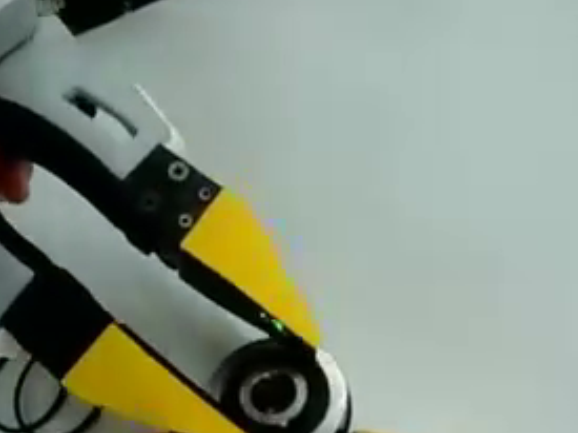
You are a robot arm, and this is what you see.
range to the point at (316, 30) (inches)	14.3
the point at (492, 3) range from camera (inches)	15.2
camera-to-point at (167, 423) distance (inches)	3.8
the point at (139, 398) distance from lens (inches)	3.8
the point at (202, 118) depth (from camera) (inches)	10.8
range to the point at (70, 280) (inches)	3.8
distance between the point at (167, 423) and the point at (202, 118) (inches)	8.3
